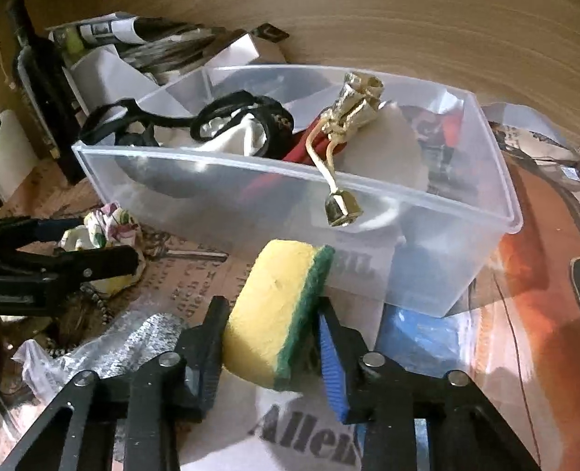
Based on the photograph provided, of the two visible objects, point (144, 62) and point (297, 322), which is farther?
point (144, 62)

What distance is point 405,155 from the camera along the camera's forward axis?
0.469ft

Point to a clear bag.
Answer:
(128, 341)

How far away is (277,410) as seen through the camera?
103 mm

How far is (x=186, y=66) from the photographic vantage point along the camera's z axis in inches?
10.63

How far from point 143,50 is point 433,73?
1.089 feet

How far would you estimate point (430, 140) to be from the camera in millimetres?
231

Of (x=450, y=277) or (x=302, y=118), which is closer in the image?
(x=450, y=277)

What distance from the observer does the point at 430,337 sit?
119 mm

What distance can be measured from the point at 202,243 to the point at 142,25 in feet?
0.897

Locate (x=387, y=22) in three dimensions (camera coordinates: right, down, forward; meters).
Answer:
(0.111, -0.231, 0.235)

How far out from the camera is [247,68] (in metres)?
0.227

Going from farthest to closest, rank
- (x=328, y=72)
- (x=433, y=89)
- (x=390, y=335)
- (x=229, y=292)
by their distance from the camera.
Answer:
(x=328, y=72) → (x=433, y=89) → (x=229, y=292) → (x=390, y=335)

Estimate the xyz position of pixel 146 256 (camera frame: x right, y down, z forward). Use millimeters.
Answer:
(-98, 14, 178)

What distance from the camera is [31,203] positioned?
270 millimetres

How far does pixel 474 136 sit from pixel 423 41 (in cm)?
17.6

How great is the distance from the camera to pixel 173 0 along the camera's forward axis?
0.937 feet

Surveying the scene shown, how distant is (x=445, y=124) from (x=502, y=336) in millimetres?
170
